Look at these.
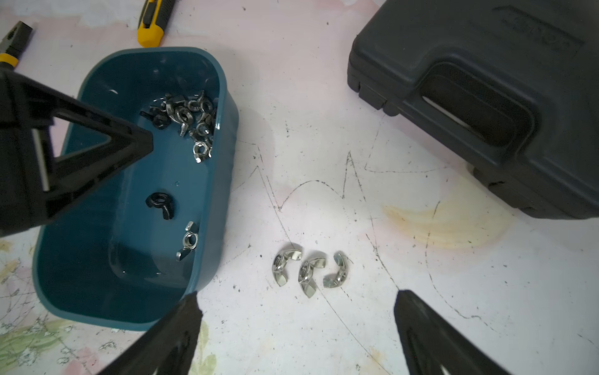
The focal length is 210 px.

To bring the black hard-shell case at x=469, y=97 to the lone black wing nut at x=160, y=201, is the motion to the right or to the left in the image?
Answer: Left.
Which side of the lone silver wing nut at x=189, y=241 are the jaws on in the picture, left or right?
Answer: Right.
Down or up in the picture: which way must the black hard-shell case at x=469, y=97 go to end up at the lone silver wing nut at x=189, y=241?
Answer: Down.
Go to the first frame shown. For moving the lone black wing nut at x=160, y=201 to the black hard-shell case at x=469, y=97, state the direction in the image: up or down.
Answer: Up.
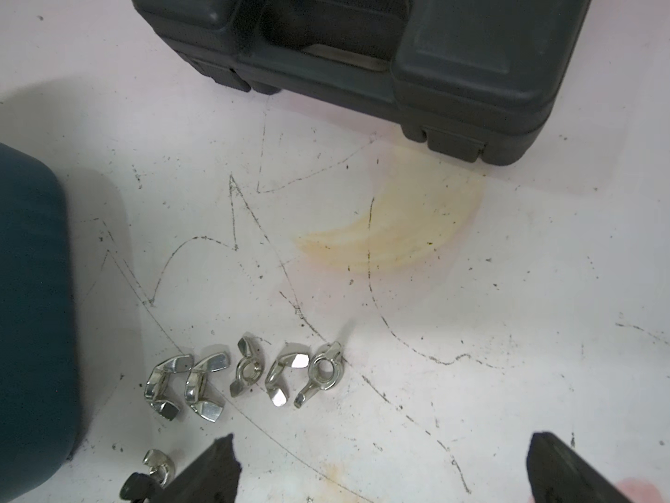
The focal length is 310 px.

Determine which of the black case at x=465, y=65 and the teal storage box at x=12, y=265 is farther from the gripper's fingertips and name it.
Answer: The teal storage box.
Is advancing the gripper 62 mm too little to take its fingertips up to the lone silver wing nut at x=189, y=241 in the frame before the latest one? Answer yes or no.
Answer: Yes.
